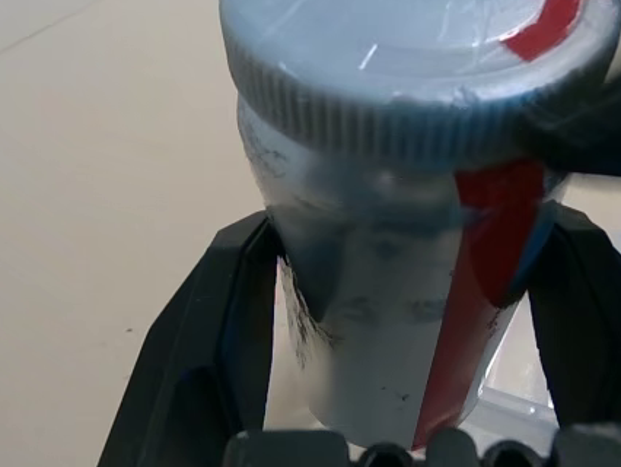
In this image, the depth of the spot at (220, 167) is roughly 34 centimeters.
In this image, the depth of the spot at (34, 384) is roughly 25 centimeters.
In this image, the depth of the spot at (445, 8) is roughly 7 centimeters.
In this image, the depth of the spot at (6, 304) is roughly 28 centimeters.
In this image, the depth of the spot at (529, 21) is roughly 7 centimeters.
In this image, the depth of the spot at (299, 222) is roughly 9 centimeters.
